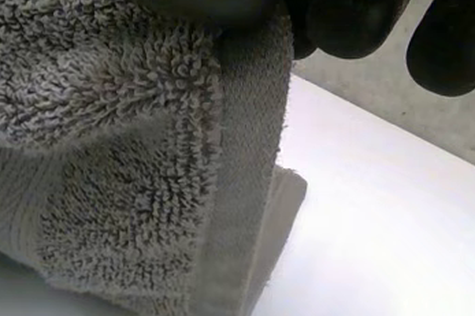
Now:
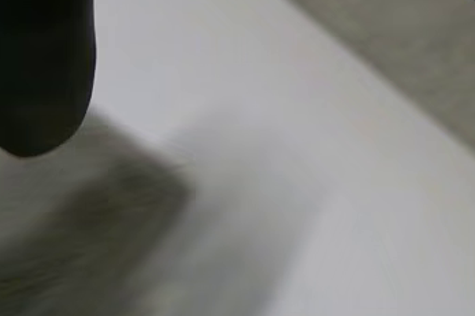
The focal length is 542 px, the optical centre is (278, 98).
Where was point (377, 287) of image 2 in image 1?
out of view
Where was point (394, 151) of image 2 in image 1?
[459, 202]
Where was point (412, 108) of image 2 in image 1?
[464, 165]
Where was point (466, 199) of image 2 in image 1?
out of view
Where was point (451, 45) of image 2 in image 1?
out of view
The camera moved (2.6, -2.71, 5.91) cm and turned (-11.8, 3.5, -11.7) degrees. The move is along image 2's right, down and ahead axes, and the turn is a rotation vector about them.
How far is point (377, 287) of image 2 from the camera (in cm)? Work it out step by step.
Same point in image 1: out of view, so can't triangulate
Depth by eye ≈ 33.8 cm
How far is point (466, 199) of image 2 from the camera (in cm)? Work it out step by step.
Same point in image 1: out of view, so can't triangulate
Depth by eye ≈ 52.8 cm
